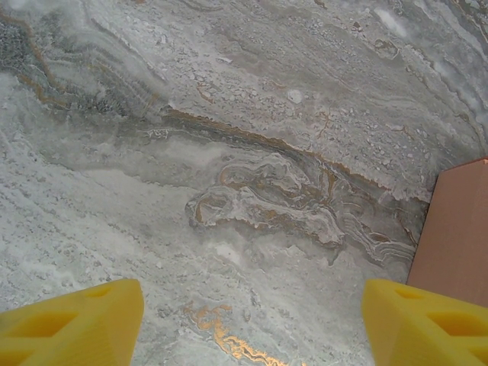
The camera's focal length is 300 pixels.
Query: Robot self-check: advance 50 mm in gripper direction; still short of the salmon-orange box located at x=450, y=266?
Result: yes
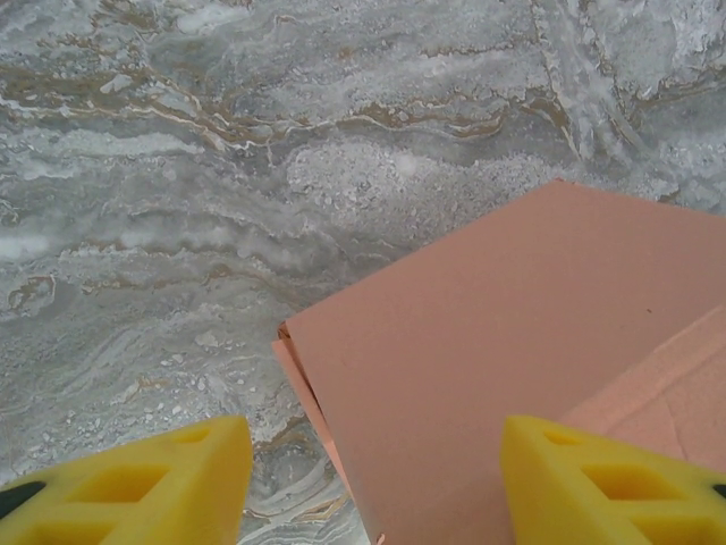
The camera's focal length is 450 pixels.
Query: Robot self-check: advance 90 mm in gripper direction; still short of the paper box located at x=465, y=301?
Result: no
